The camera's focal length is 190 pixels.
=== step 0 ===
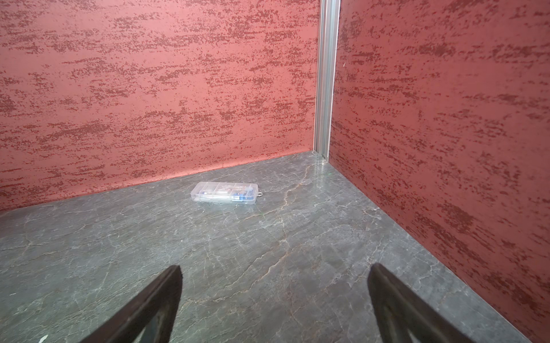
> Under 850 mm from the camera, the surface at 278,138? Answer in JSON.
{"value": true}
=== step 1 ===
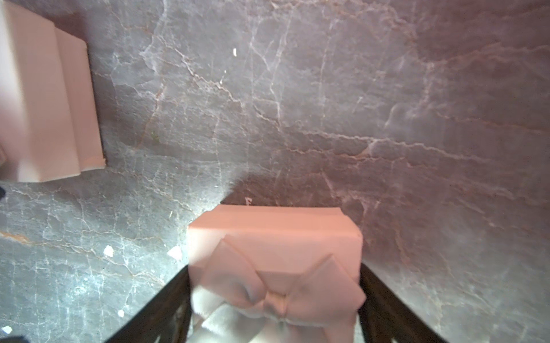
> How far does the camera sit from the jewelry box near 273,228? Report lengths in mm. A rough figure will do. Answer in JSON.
{"value_mm": 80}
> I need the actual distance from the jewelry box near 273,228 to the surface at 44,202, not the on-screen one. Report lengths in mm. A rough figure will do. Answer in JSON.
{"value_mm": 164}
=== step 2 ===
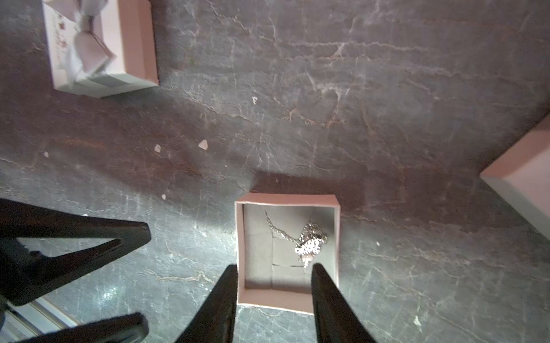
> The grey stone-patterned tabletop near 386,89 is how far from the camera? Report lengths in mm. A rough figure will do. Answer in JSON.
{"value_mm": 143}
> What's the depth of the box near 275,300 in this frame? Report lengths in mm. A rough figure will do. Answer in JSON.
{"value_mm": 147}
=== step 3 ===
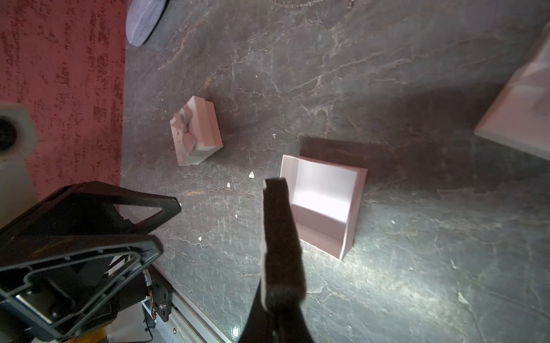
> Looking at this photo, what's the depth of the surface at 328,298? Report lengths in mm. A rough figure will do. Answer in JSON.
{"value_mm": 198}
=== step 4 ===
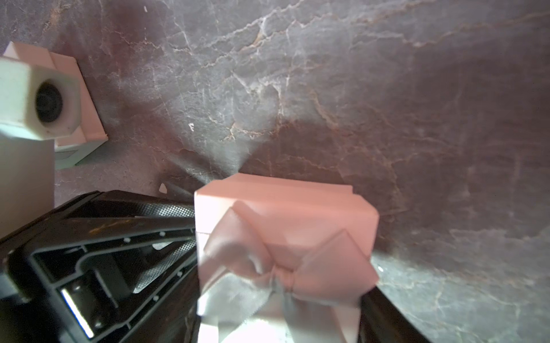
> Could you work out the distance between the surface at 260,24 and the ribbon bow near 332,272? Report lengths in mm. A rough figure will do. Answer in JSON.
{"value_mm": 119}
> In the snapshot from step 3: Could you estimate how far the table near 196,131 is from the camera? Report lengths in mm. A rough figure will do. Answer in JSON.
{"value_mm": 271}
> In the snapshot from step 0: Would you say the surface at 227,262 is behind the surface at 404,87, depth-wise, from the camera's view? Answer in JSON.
{"value": false}
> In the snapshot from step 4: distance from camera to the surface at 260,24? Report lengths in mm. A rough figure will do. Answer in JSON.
{"value_mm": 107}
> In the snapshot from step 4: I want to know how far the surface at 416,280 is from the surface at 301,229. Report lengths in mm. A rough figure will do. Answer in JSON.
{"value_mm": 82}
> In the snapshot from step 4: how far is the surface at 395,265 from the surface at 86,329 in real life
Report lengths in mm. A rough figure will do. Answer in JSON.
{"value_mm": 156}
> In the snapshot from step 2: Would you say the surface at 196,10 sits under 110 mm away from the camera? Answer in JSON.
{"value": false}
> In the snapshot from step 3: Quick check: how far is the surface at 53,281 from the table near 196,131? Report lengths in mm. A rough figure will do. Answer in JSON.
{"value_mm": 193}
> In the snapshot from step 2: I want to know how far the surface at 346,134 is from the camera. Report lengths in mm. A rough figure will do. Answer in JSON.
{"value_mm": 151}
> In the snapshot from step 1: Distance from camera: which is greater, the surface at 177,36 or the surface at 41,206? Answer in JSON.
{"value": "surface at 41,206"}
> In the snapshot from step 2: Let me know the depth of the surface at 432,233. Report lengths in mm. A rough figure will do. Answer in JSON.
{"value_mm": 143}
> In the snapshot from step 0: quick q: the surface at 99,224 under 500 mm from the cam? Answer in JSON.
{"value": true}
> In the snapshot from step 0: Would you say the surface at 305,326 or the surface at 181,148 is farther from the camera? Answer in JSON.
{"value": "surface at 181,148"}
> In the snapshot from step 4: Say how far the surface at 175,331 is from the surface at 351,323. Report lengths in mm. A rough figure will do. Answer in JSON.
{"value_mm": 67}
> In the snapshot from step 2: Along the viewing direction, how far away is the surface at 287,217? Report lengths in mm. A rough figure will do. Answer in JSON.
{"value_mm": 149}
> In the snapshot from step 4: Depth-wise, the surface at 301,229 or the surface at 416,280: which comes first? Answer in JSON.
{"value": "surface at 301,229"}
